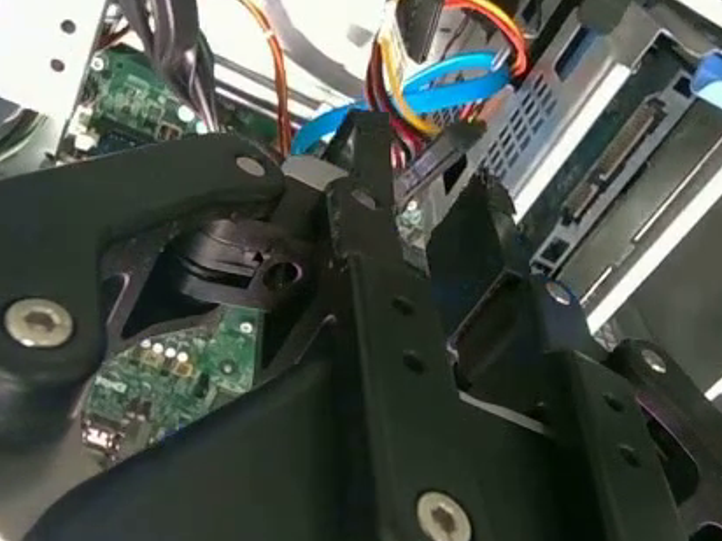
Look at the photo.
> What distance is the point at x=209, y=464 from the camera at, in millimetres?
The camera is 67 mm from the point at x=209, y=464.
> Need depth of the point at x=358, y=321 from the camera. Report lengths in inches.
Its depth is about 3.3 in.
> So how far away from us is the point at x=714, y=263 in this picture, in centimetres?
Maybe 25.0 cm.
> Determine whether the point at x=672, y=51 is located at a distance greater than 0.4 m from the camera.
no
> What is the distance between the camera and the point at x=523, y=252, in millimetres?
Roughly 132 mm from the viewpoint.
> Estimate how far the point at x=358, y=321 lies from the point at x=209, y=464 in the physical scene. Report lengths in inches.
Roughly 1.0 in in a straight line.
